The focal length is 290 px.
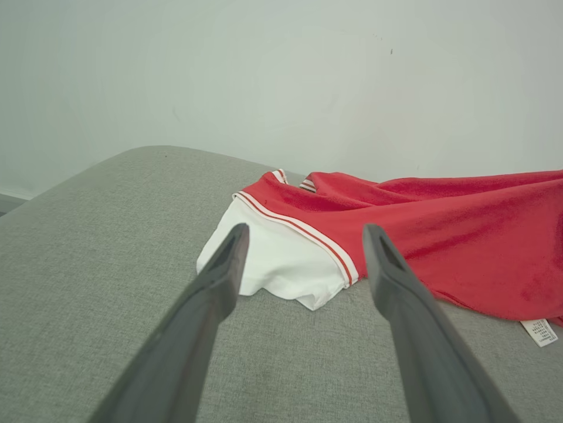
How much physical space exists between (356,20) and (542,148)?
0.495 metres

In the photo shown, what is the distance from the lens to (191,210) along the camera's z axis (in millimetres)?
331

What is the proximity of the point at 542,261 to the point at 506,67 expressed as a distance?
1.471ft

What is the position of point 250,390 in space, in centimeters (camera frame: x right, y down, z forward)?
(-2.0, 11.9, 19.4)

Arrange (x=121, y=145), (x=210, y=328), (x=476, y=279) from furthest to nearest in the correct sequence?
1. (x=121, y=145)
2. (x=476, y=279)
3. (x=210, y=328)

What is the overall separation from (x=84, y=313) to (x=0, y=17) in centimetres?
66.3

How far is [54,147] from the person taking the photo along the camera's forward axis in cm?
66.1

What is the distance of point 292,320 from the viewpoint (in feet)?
0.770

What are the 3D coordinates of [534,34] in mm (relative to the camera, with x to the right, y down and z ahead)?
(478, -335, 484)

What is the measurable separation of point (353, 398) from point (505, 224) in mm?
228

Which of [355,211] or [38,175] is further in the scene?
[38,175]

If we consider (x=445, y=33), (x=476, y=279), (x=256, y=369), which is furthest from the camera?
(x=445, y=33)

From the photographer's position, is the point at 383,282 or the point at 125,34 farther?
the point at 125,34

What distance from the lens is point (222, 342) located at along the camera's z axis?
0.701 ft

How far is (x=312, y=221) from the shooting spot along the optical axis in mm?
296

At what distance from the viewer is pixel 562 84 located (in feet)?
1.700

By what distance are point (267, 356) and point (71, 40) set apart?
0.669 m

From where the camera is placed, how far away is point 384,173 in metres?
0.634

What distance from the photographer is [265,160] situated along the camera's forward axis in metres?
0.635

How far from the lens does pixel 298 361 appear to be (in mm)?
211

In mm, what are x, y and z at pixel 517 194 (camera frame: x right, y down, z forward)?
(229, -17, 261)

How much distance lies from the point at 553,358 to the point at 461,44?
1.730 ft

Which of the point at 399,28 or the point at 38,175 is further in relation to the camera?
the point at 38,175
